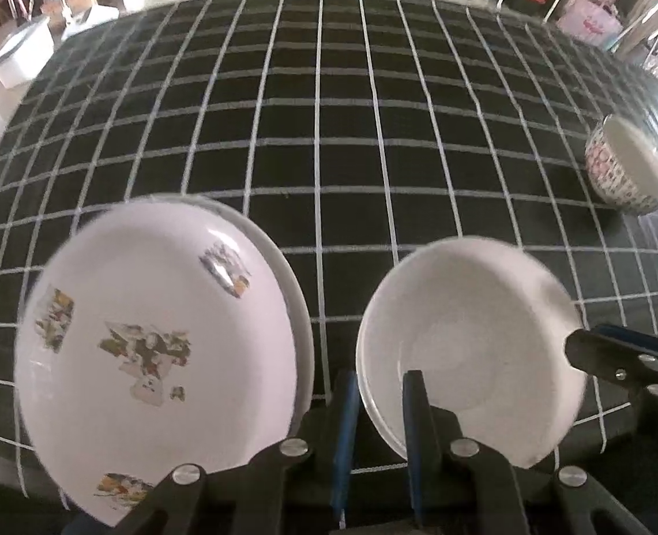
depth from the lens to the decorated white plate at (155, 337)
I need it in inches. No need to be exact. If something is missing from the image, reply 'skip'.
7 inches.
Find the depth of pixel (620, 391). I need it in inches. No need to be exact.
8 inches.
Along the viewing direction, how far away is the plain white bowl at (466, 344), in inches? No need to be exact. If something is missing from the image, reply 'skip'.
6 inches.
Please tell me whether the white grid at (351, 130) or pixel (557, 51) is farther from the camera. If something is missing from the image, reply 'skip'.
Pixel (557, 51).
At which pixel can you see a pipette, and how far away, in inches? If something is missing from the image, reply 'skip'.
skip
